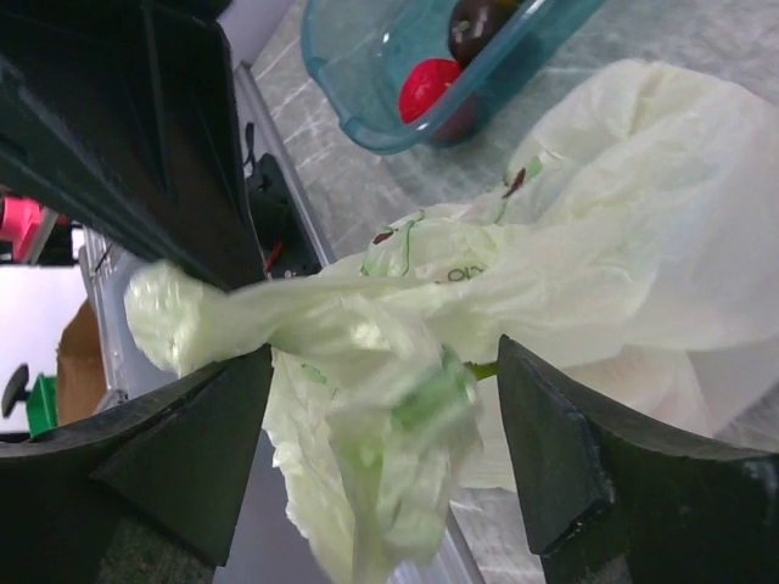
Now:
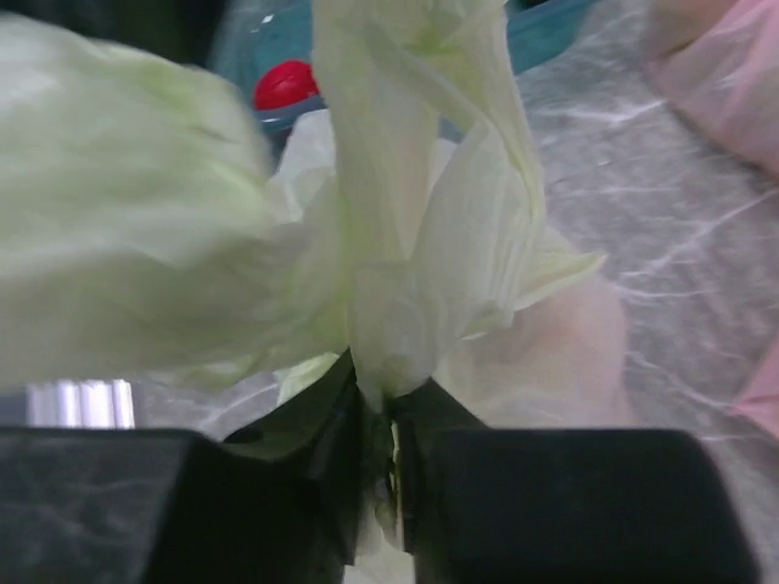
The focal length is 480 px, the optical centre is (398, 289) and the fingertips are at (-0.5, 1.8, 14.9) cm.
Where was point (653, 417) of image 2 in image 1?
out of view
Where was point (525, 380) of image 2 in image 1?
out of view
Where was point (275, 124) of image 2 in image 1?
[428, 128]
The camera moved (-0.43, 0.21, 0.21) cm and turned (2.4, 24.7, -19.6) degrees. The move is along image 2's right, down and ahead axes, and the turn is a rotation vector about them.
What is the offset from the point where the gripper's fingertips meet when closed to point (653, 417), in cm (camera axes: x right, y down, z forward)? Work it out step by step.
In image 1: out of view, so can't triangulate
Estimated depth: about 31.4 cm
Right of the camera: about 16.8 cm
Down from the camera: about 8.5 cm
From the fingertips = (right, down, depth) - fingertips = (16.8, 8.5, 31.4) - (-0.5, 1.8, 14.9) = (17.3, 6.7, 16.5) cm
If I closed now, would that point be between the fingertips? no
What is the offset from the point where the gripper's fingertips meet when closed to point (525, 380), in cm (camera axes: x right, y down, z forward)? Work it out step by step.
In image 1: out of view, so can't triangulate
Estimated depth: about 32.6 cm
Right of the camera = (x - centre x) * depth / focal length = (525 - 398) * 32.6 / 480 = 8.6 cm
Down from the camera = (y - centre y) * depth / focal length = (380 - 289) * 32.6 / 480 = 6.2 cm
From the fingertips = (right, down, depth) - fingertips = (8.6, 6.2, 32.6) - (-0.5, 1.8, 14.9) = (9.1, 4.4, 17.7) cm
If I closed now, would that point be between the fingertips? no
